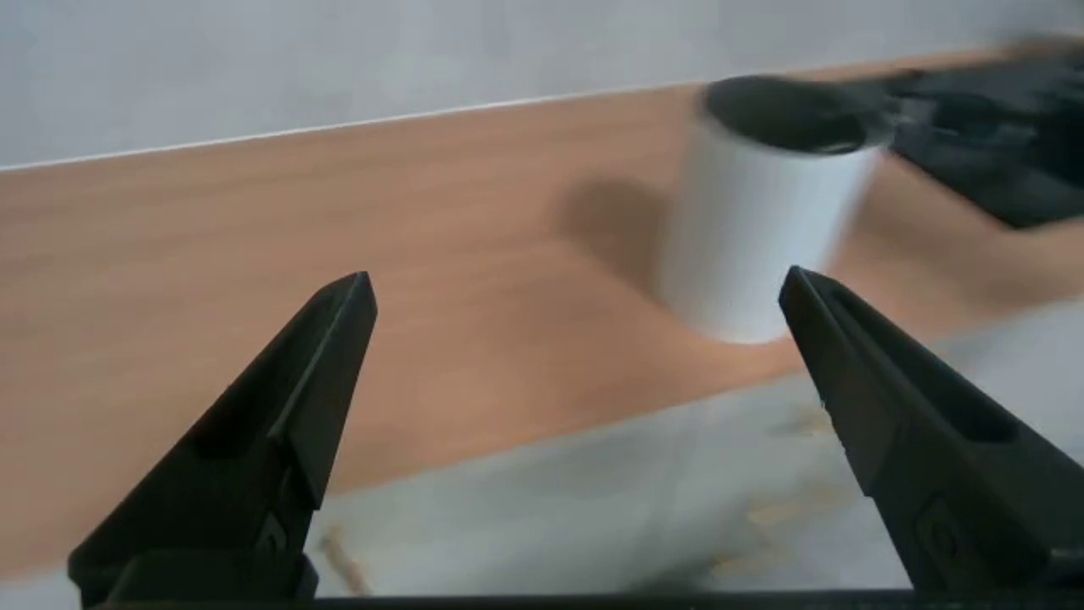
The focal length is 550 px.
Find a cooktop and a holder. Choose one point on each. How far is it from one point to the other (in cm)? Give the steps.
Cooktop: at (1000, 144), depth ~ 84.9 cm
Holder: at (764, 221), depth ~ 42.7 cm
Gap in the image plane ~ 58.5 cm
Depth gap = 84.9 - 42.7 = 42.2 cm
Total distance = sqrt(gap in the image plane**2 + depth gap**2) = sqrt(58.5**2 + 42.2**2) = 72.1 cm
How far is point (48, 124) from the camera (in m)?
0.723
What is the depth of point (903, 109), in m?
0.911
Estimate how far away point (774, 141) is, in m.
0.410
